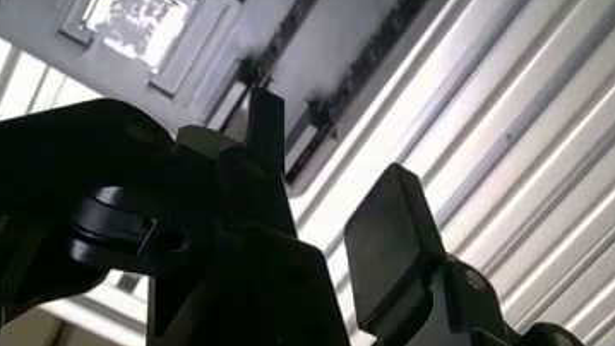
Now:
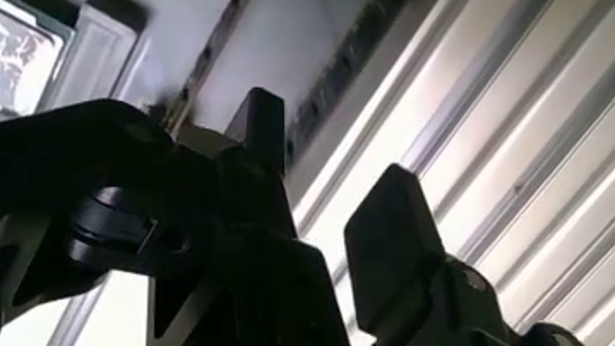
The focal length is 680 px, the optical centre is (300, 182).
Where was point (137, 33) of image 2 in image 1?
[241, 3]
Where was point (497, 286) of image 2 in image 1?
[491, 212]
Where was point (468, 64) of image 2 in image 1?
[476, 37]
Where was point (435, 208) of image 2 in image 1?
[447, 147]
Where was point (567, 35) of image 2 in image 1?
[549, 19]
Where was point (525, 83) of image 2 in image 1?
[517, 53]
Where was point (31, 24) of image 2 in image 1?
out of view
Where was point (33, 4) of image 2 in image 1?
out of view
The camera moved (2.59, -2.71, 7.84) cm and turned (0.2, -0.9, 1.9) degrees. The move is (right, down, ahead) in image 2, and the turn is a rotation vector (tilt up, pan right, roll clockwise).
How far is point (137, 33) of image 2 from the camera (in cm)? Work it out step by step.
In image 1: (241, 3)
Lens distortion: small
Corrected for the turn = (241, 3) rotated by (-0.2, 0.9, -1.9) degrees = (246, 8)
Disparity in x = 246 - 137 = 109 px
Pixels from centre = 246 - 300 = -54 px
Depth = (focal length · move right - pixels from centre · move ahead) / disparity = (680 · 2.59 - (-54) · 7.84) / 109 = (1761.2 - (-423.36)) / 109 = 2184.56 / 109 = 20.0 cm
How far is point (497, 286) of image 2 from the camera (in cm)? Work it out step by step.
In image 1: (491, 212)
Lens distortion: small
Corrected for the turn = (491, 212) rotated by (-0.2, 0.9, -1.9) degrees = (504, 208)
Disparity in y = 208 - 286 = -78 px
Pixels from centre = 208 - 182 = 26 px
Depth = (focal length · move down - pixels from centre · move ahead) / disparity = (680 · (-2.71) - 26 · 7.84) / (-78) = (-1842.8 - 203.84) / (-78) = -2046.64 / (-78) = 26.2 cm
